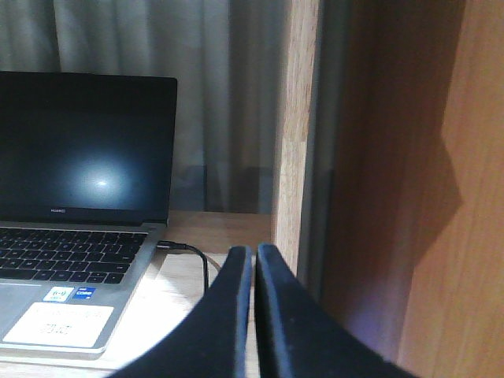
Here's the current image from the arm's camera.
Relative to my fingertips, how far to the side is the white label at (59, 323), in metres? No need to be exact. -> 0.17 to the left
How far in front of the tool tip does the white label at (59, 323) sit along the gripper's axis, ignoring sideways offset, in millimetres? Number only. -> 188
